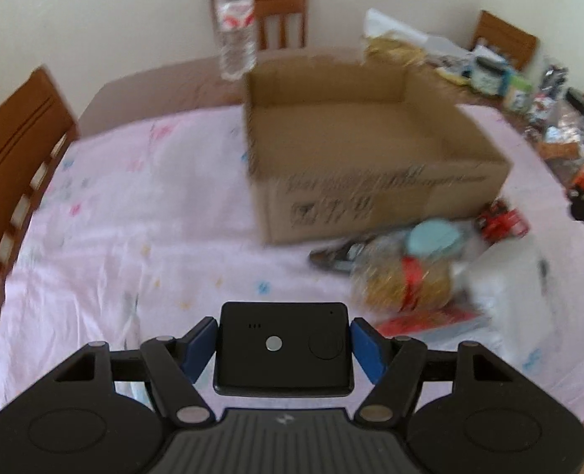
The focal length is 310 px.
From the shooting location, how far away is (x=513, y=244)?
195mm

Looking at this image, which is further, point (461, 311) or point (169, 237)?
point (169, 237)

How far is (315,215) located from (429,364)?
174 mm

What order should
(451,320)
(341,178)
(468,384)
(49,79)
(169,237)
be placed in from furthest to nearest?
(49,79) > (169,237) > (341,178) > (451,320) > (468,384)

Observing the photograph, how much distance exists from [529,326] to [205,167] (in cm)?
35.7

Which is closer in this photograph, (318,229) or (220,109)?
(318,229)

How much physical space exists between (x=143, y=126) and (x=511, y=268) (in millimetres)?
475

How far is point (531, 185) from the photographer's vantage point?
0.338m

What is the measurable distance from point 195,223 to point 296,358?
0.193 m

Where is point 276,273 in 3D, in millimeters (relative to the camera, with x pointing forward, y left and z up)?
(256, 13, -30)

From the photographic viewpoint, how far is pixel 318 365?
5.03 inches

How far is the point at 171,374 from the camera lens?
2.87 inches

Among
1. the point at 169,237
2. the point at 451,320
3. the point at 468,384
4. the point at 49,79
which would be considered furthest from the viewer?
the point at 49,79

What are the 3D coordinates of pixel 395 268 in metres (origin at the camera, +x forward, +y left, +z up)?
(0.208, -0.073, -0.021)

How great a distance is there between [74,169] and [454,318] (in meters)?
0.475

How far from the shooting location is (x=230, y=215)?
0.964 feet

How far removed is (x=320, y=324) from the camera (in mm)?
138

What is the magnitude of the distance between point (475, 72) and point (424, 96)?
0.924ft

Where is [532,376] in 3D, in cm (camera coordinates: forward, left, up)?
(18.7, -21.0, -11.7)

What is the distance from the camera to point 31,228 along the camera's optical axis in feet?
0.934

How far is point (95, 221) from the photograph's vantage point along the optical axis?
289 mm

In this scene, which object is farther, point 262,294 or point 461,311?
point 262,294

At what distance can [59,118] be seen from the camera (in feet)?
1.445
